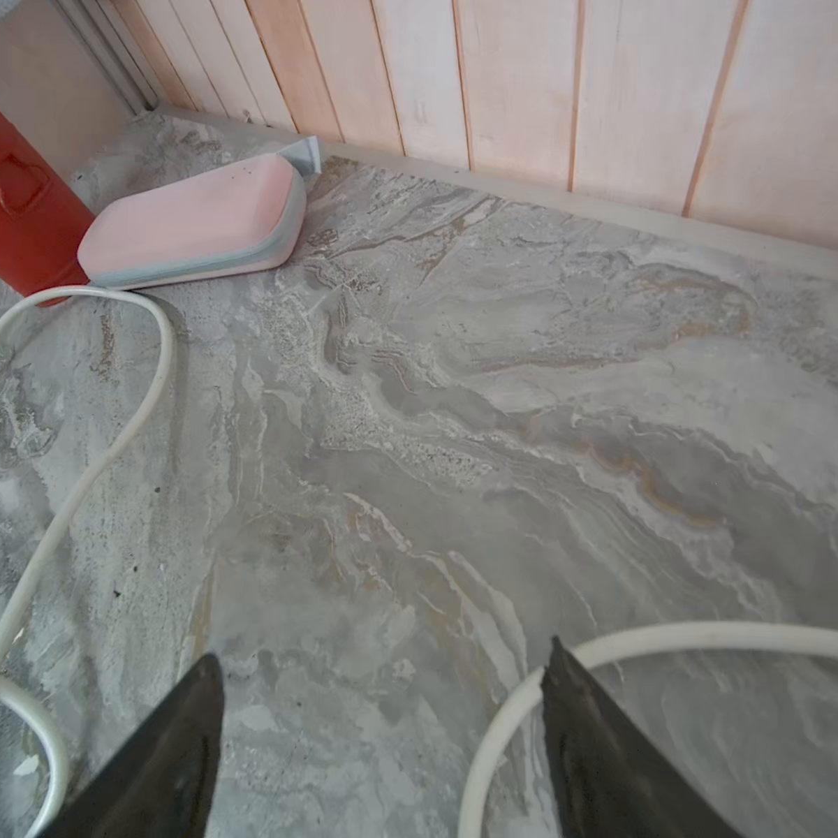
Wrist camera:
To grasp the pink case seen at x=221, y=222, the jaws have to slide left.
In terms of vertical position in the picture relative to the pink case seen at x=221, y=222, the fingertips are further down.
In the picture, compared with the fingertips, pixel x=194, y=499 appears higher.
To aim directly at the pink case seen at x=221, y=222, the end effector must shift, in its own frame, up.
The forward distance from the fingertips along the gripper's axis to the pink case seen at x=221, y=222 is 26 centimeters.
